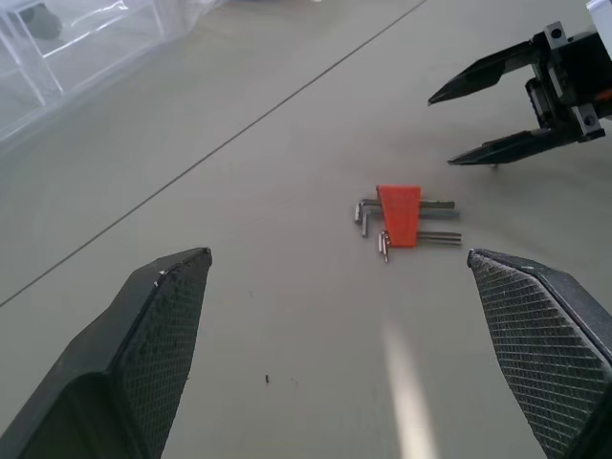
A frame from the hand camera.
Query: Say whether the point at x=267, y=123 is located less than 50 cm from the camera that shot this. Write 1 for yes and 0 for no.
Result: 1
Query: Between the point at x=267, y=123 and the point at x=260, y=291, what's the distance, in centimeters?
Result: It comes to 15.8 cm.
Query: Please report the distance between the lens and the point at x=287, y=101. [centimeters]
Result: Approximately 33.4 cm.
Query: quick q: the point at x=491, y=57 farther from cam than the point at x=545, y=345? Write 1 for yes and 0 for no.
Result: 1
